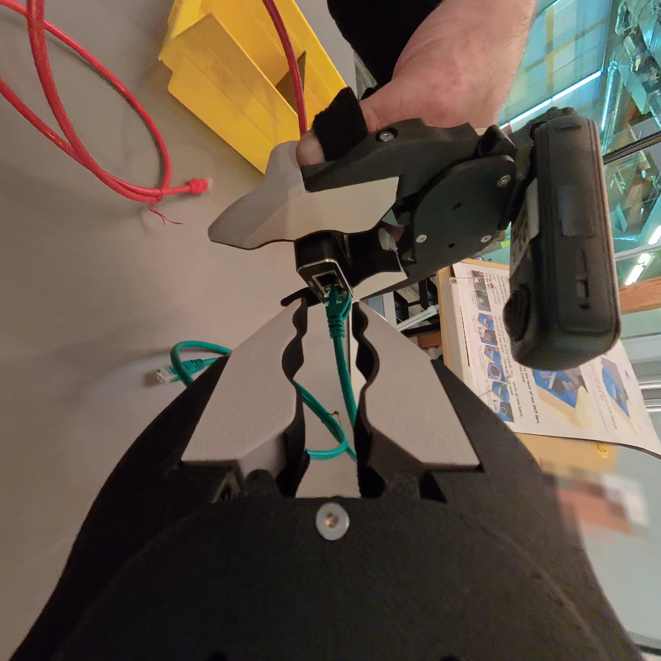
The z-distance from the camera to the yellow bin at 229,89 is 11.7 inches.
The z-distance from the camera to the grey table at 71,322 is 7.9 inches.
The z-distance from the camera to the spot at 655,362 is 122.2 inches.
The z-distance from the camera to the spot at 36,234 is 7.7 inches.
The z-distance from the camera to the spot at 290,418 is 2.9 inches.
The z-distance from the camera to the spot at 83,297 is 8.2 inches.
